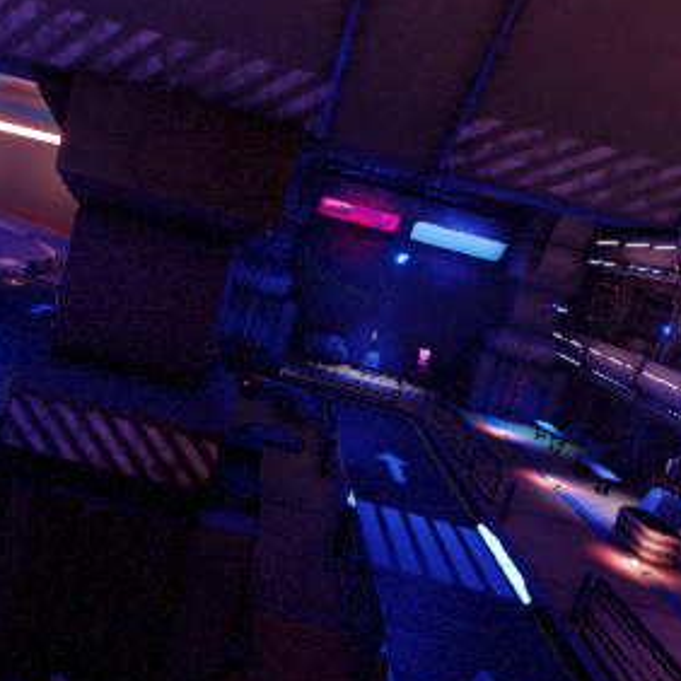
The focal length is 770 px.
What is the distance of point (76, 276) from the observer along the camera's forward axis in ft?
30.8

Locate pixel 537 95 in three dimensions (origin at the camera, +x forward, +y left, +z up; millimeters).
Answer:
(8302, -1982, 2508)

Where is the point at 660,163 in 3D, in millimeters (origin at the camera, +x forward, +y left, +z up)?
(8780, -3388, 1887)

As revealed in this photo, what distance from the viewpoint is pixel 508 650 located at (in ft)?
47.7

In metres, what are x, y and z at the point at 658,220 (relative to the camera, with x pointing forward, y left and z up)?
(9.42, -3.62, 1.36)

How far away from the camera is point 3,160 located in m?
73.6

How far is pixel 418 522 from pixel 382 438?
7.74m

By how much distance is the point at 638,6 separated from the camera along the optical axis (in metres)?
7.47

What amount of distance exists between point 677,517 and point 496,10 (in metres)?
22.1

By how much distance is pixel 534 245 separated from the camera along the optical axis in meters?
36.3

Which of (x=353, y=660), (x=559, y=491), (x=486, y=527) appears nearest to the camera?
(x=353, y=660)

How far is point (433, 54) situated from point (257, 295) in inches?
1087

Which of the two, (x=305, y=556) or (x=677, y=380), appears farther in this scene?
(x=677, y=380)

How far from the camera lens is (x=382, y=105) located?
8600 mm

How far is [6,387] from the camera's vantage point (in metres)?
21.1

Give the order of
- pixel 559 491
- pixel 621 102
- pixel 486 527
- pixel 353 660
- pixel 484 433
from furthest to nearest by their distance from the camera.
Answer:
pixel 484 433
pixel 559 491
pixel 486 527
pixel 353 660
pixel 621 102

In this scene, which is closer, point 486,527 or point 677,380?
point 486,527

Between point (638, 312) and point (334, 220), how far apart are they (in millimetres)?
14426

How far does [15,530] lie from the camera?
29.7ft

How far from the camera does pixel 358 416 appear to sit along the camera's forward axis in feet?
98.2

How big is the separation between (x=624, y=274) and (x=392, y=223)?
1067 cm

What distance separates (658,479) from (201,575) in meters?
24.3

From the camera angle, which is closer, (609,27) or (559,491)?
(609,27)
